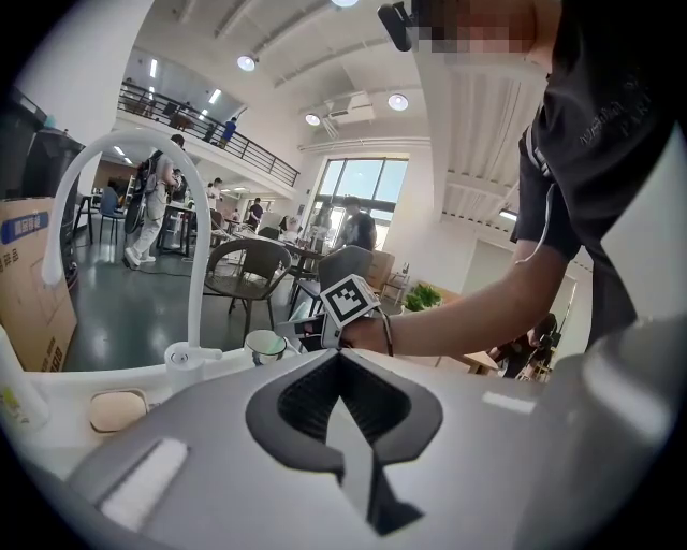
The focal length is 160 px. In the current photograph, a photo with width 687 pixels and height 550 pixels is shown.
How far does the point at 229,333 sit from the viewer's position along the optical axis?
1.004 meters

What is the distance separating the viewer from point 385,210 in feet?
15.830

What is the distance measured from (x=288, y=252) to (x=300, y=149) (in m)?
6.991

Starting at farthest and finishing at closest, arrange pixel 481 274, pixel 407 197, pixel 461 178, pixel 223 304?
pixel 407 197 > pixel 481 274 > pixel 461 178 > pixel 223 304

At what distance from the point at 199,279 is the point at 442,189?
11.004 ft

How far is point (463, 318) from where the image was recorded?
19.9 cm

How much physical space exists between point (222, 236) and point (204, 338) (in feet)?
7.292

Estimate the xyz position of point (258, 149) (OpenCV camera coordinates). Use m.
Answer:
(-2.950, -4.402, 4.605)

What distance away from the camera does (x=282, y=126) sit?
471.1 centimetres

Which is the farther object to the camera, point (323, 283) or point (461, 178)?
point (461, 178)

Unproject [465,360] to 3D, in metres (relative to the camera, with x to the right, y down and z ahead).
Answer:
(0.780, 0.550, 0.799)

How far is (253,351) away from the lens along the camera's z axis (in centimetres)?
24.6

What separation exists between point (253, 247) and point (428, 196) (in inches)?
185.84

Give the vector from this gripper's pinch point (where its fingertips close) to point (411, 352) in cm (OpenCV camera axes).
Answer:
(10.1, 7.0, 11.3)

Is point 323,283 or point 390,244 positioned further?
point 390,244

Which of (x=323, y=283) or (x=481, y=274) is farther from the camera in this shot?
(x=481, y=274)

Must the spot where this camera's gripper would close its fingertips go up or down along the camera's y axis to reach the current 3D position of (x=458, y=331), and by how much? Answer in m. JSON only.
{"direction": "down", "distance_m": 0.031}

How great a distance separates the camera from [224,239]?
264.2 centimetres

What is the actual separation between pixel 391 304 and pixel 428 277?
1.298m

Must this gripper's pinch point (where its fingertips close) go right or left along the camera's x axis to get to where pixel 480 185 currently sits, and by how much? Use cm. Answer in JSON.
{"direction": "right", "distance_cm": 220.7}

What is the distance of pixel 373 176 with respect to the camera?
5110mm

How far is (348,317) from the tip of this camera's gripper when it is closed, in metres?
0.135

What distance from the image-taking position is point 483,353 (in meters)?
0.873

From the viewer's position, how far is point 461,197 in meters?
2.734

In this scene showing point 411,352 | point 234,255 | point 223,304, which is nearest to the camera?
point 411,352

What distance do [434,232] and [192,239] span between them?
587.5 centimetres

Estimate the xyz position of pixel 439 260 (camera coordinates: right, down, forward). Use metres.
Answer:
(2.590, -0.328, 3.877)
